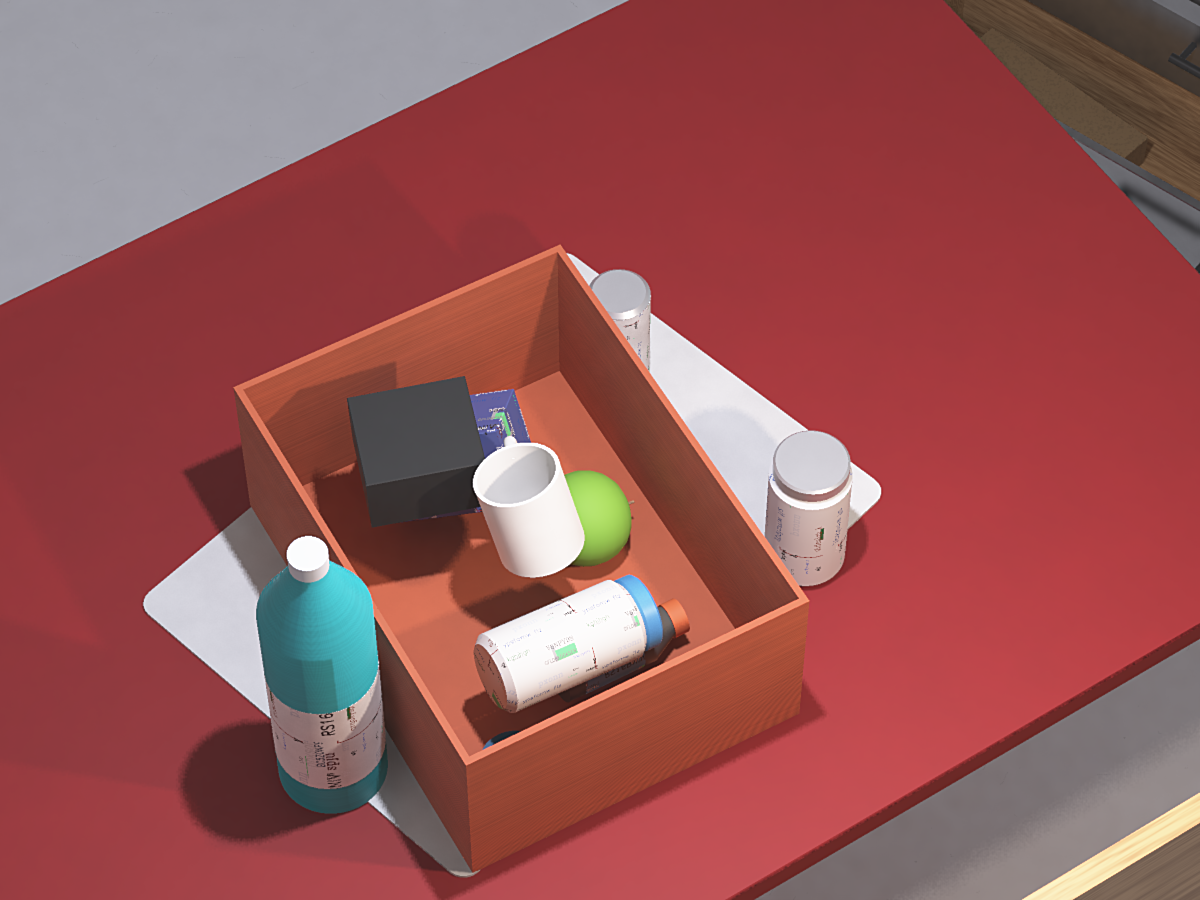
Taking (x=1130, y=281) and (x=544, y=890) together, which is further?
(x=1130, y=281)

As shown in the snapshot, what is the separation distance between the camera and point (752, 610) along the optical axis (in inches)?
113.65

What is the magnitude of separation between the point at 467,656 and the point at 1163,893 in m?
0.599

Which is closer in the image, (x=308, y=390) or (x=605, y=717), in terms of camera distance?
(x=605, y=717)

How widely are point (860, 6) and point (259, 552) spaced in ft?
2.651

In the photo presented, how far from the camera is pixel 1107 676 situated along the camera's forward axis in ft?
9.611

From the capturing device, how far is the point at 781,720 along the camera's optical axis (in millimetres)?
2899

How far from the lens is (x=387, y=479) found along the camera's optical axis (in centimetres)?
283.0

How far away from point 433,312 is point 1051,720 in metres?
0.605

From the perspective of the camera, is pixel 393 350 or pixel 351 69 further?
pixel 351 69

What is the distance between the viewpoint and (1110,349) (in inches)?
122.82

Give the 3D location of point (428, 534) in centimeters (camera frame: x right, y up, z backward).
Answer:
(-14.4, -7.1, -300.2)

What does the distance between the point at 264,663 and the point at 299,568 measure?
0.426ft

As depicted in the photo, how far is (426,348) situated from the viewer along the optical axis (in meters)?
2.970

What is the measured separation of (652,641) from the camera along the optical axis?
284.3cm

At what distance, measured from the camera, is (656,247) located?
3184mm

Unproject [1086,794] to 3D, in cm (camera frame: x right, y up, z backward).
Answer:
(52.1, -36.9, -383.7)
